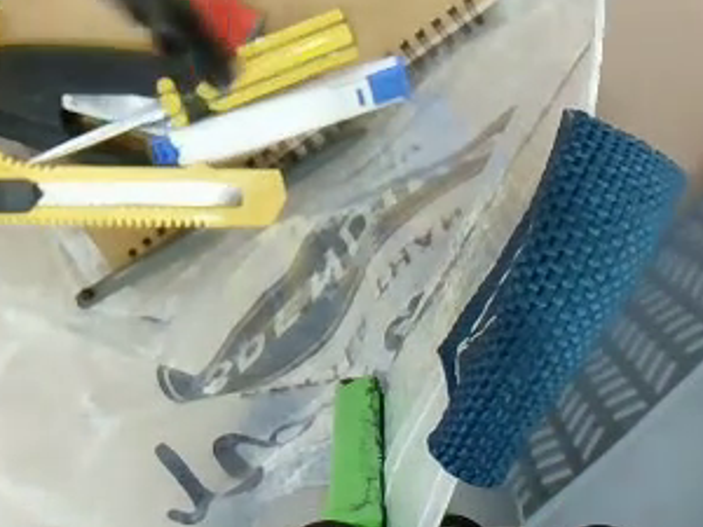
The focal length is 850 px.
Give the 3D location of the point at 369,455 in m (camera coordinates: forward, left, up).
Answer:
(0.118, -0.003, -0.027)

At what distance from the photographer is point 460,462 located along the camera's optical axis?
96 mm

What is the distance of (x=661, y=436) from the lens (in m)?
0.401

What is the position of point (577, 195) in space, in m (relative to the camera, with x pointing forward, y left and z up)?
(0.091, -0.025, 0.007)

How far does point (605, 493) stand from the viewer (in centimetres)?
40.8

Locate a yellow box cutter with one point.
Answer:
[104,190]

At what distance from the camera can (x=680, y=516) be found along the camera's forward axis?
413 millimetres

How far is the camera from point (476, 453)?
9.5 cm

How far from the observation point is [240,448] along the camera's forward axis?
0.186 metres

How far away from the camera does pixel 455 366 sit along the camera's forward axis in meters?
0.097

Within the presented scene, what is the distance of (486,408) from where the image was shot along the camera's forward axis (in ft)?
0.307
